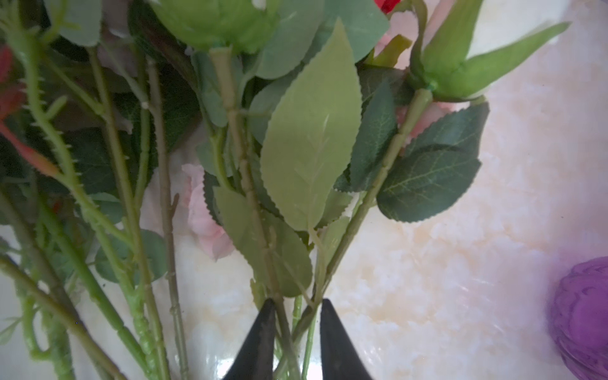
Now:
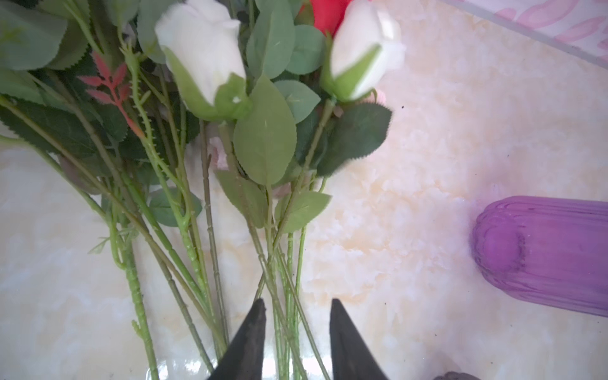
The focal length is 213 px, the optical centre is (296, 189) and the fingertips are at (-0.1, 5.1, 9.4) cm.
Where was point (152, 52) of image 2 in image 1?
[67, 26]
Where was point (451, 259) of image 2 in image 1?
[520, 335]
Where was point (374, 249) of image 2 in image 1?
[413, 321]
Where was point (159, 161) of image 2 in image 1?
[92, 211]
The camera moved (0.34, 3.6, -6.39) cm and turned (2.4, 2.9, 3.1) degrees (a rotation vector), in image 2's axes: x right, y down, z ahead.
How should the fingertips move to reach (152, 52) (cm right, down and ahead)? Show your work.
Same point in image 1: (67, 26)
Lens distortion: small
Corrected for the turn = (67, 26) rotated by (-2.4, -2.9, -3.1) degrees = (41, 44)
Shift in x = 41 - 152 = -111 px
Pixels from centre = 41 - 296 = -255 px
Depth = (focal length × move right - pixels from centre × move ahead) / shift = (213 × 0.34 - (-255) × (-6.39)) / (-111) = (72.42 - 1629.45) / (-111) = -1557.03 / (-111) = 14.0 cm
Right of the camera ≈ -9.4 cm
Down from the camera ≈ -8.4 cm
From the fingertips = (right, down, depth) - fingertips = (-9.4, -8.4, 14.0) - (-0.1, 5.1, 9.4) = (-9.3, -13.5, 4.6) cm
Between the fingers? no
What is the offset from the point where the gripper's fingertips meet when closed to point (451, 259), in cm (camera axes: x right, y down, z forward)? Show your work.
Same point in image 1: (520, 335)
Lens distortion: small
Corrected for the turn = (520, 335) rotated by (-2.4, -2.9, -3.1) degrees = (512, 329)
Shift in y = 329 - 259 = 70 px
Pixels from centre = 329 - 189 = 140 px
Depth = (focal length × move down - pixels from centre × move ahead) / shift = (213 × 3.6 - 140 × (-6.39)) / 70 = (766.8 - (-894.6)) / 70 = 1661.4 / 70 = 23.7 cm
Right of the camera ≈ 17.4 cm
Down from the camera ≈ 7.2 cm
From the fingertips = (right, down, depth) - fingertips = (17.4, 7.2, 23.7) - (-0.1, 5.1, 9.4) = (17.5, 2.1, 14.3) cm
Between the fingers? no
